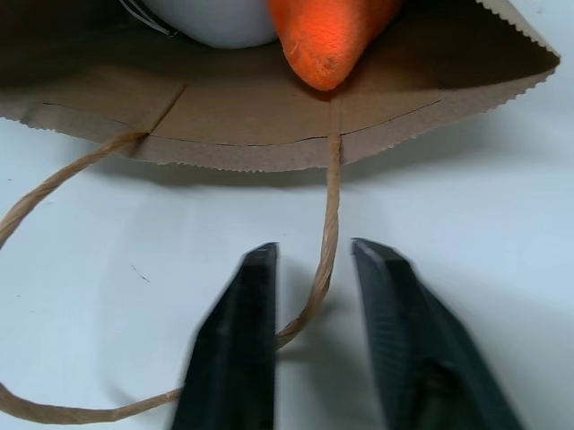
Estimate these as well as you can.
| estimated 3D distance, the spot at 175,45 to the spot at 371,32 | 10.9 centimeters |
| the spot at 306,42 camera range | 12.9 centimeters |
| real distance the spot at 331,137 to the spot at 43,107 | 11.4 centimeters |
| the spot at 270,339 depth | 7.1 centimeters |
